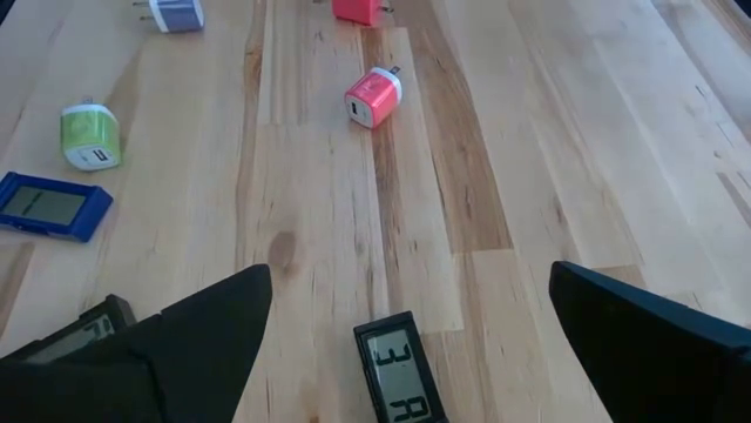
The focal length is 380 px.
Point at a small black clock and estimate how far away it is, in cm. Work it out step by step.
Location: (405, 397)
Opposite edges: (369, 384), (428, 366)
Size in pixels = √((428 - 369)² + (384 - 366)²) = 62 px
True size ≈ 3.3 cm
Depth = focal length · true size / size in pixels = 380 · 3.3 / 62 = 20.2 cm
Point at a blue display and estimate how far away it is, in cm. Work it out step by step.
Location: (51, 207)
Opposite edges: (49, 235), (57, 181)
Size in pixels = √((57 - 49)² + (235 - 181)²) = 55 px
True size ≈ 3.6 cm
Depth = focal length · true size / size in pixels = 380 · 3.6 / 55 = 24.9 cm
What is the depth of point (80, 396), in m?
0.05
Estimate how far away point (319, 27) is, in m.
0.35
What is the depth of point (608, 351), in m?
0.08
